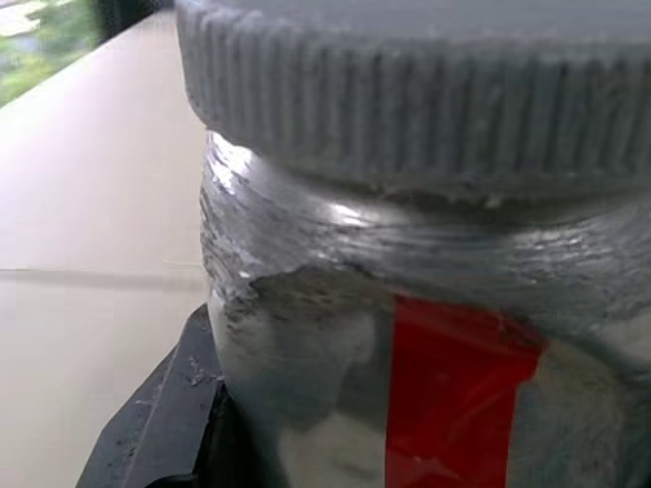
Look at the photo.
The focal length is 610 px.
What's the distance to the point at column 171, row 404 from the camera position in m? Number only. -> 0.066
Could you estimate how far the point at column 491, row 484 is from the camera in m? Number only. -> 0.057
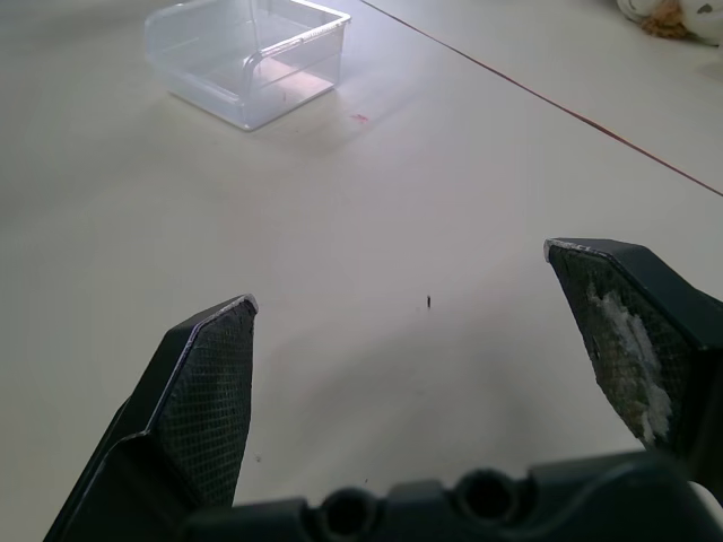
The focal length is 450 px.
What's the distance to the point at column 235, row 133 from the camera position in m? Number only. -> 0.236
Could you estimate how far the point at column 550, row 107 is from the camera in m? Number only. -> 0.258
